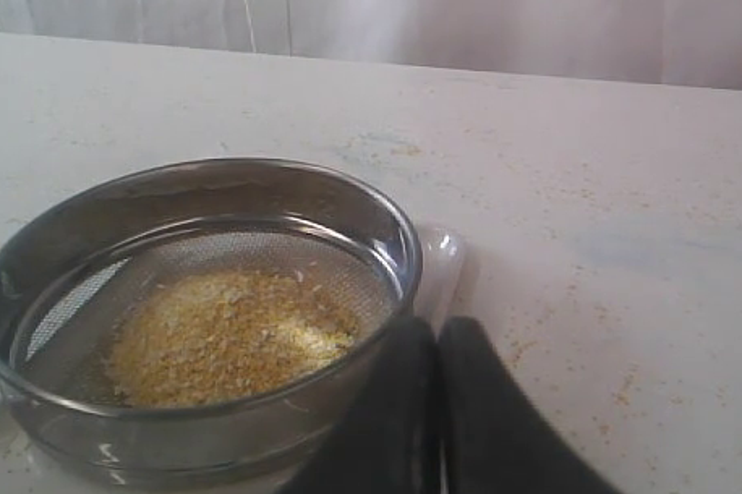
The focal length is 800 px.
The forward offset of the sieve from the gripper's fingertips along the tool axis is 28.8 cm.
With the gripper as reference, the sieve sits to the left.
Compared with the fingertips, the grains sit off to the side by 9.0 cm to the left.
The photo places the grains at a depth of 38.5 cm.
